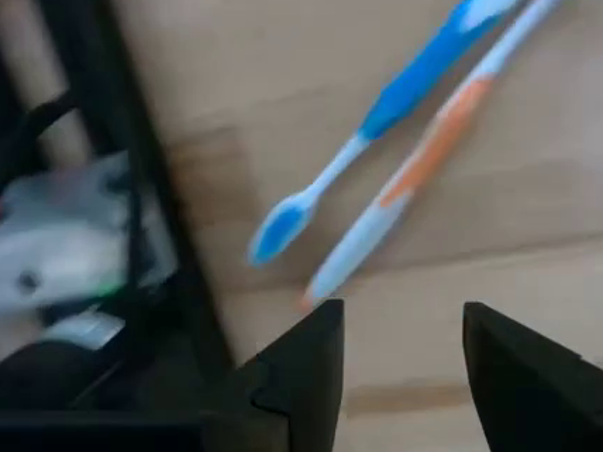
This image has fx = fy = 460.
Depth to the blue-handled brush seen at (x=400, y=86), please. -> 0.158 m
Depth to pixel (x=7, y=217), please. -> 0.191 m
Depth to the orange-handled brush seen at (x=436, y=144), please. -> 0.165 m
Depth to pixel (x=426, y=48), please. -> 0.152 m
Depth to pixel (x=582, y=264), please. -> 0.165 m
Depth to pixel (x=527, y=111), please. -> 0.155 m
